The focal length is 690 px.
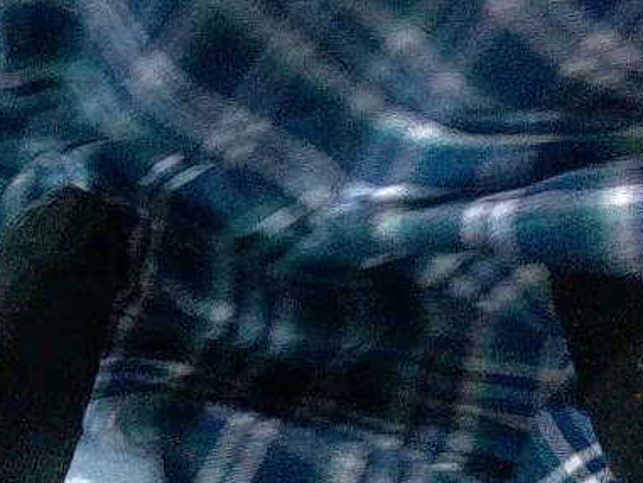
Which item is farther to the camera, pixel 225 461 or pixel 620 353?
pixel 225 461

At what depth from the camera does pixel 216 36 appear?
3.10 inches

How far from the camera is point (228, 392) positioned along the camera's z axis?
0.104m

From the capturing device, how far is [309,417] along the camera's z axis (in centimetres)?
10.7

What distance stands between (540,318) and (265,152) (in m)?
0.046

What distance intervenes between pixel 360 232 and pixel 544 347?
0.034 m

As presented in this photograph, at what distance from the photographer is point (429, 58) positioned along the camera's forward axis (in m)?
0.081

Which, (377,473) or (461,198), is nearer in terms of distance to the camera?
(461,198)

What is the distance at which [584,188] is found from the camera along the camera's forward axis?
0.075 m

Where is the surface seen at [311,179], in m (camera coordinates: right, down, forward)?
(-0.001, -0.008, 0.090)

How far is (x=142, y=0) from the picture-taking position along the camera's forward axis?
0.252ft

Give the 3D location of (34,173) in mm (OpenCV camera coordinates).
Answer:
(-40, -10, 93)

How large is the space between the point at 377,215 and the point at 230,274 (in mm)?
23

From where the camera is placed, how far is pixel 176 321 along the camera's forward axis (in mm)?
99

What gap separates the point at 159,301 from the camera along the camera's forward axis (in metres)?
0.098

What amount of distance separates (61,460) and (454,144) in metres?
0.058

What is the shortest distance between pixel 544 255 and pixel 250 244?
0.039m

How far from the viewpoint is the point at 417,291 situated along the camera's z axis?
0.101 m

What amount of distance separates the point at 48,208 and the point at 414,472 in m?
0.069

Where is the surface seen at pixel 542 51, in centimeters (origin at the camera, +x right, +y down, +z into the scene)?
(2.4, -2.1, 7.7)
